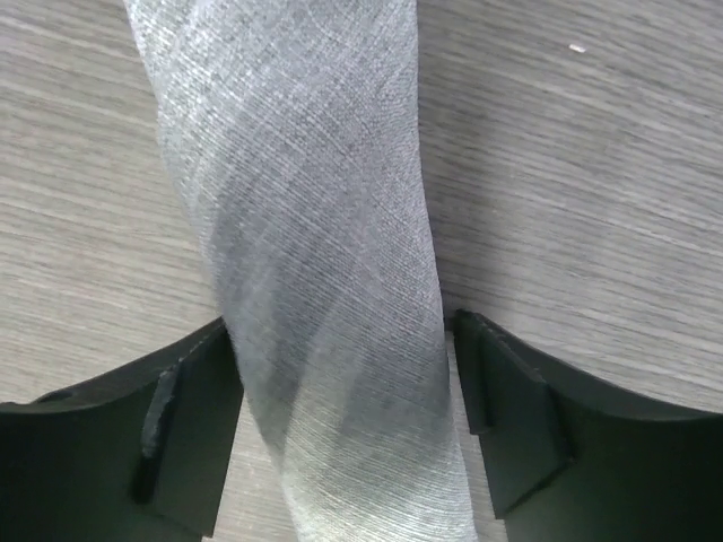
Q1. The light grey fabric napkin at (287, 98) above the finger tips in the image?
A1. Yes

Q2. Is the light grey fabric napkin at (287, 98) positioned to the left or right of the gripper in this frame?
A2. Left

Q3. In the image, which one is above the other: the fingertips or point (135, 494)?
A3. The fingertips

